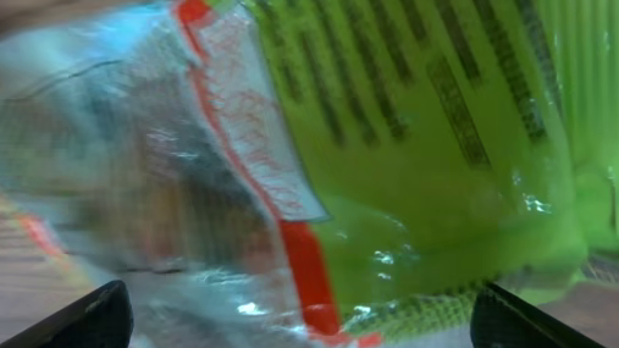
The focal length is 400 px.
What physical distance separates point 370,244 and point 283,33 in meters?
0.066

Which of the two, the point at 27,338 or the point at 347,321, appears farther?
the point at 347,321

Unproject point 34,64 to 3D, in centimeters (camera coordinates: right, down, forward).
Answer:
(-8.5, -3.4, 11.9)

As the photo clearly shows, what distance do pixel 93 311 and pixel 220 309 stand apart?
0.075m

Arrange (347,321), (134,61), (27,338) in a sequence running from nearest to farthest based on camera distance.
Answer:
(27,338) → (134,61) → (347,321)

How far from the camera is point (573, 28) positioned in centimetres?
9.0

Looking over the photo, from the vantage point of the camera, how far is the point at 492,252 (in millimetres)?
112

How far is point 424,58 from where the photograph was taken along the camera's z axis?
0.097 meters

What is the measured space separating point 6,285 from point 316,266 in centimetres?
14.5

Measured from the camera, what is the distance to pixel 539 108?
9.7cm

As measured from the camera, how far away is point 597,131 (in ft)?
0.319

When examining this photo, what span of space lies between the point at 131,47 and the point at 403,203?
0.293ft

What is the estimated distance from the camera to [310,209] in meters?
0.120

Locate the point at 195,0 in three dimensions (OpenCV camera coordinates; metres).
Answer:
(-0.030, -0.045, 0.101)

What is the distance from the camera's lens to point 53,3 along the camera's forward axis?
0.363 ft

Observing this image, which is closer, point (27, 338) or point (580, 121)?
point (27, 338)

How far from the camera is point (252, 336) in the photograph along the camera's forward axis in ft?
0.526

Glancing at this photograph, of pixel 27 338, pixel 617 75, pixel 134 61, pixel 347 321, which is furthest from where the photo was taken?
pixel 347 321

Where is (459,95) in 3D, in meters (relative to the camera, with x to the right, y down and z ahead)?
(0.038, -0.020, 0.099)

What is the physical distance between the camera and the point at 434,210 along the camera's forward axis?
0.366 feet

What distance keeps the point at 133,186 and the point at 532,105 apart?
12.2 cm

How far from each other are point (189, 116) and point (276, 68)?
3.1cm

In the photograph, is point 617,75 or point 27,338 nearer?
point 27,338
